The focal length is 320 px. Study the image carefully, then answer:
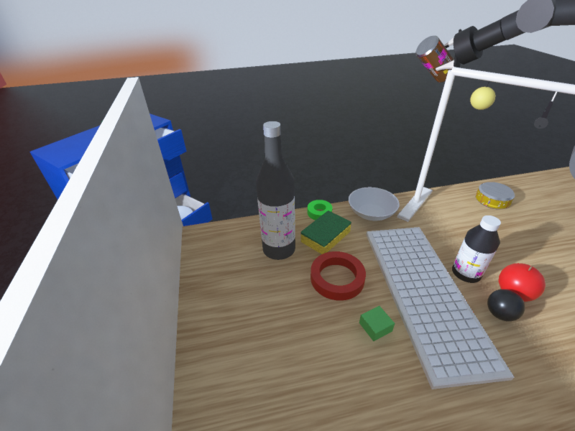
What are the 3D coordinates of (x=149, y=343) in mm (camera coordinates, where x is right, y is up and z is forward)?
(-184, -172, 435)

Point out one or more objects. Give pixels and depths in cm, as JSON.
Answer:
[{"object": "bowl", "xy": [373, 203], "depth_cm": 87.1}, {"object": "can", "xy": [494, 195], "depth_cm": 83.4}, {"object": "keyboard", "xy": [435, 312], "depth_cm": 59.5}, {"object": "bottle", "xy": [477, 250], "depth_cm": 61.2}]

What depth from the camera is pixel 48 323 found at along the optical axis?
227 millimetres

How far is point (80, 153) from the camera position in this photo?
4.267ft

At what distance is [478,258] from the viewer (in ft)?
2.036

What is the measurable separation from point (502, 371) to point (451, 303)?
130mm

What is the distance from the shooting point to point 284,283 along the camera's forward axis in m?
0.674

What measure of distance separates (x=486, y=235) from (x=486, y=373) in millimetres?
236

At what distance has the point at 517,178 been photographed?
956mm

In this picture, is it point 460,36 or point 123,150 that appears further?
point 460,36

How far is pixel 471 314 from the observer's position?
23.20 inches

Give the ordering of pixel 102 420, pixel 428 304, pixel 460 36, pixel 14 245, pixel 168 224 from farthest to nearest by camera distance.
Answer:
pixel 14 245 > pixel 460 36 > pixel 168 224 > pixel 428 304 > pixel 102 420

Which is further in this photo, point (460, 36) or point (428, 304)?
point (460, 36)

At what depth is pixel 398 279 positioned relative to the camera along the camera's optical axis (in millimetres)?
653

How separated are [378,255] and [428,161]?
266mm

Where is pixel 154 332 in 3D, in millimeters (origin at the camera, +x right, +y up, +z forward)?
(-189, -167, 460)

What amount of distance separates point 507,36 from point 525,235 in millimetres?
478

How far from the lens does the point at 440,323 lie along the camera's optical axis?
574mm
